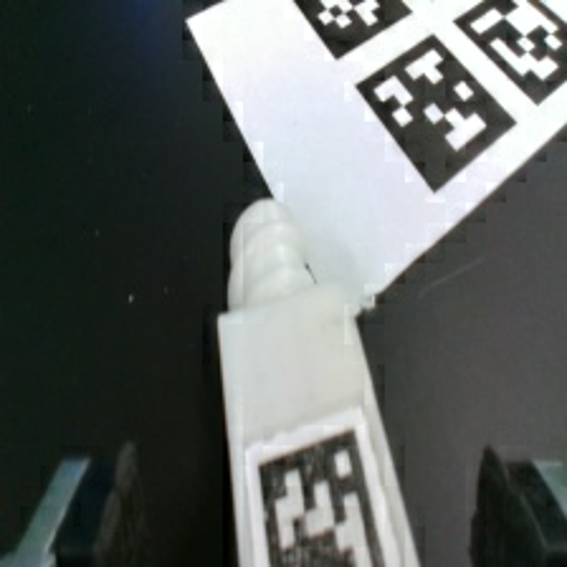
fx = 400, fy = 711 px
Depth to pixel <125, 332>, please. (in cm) Somewhere near 12.8 cm.
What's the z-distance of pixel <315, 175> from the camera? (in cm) Its depth is about 15.5 cm.
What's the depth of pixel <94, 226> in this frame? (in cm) Close to 14.6 cm.
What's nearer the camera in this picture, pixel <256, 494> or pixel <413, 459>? Pixel <256, 494> is nearer the lens.
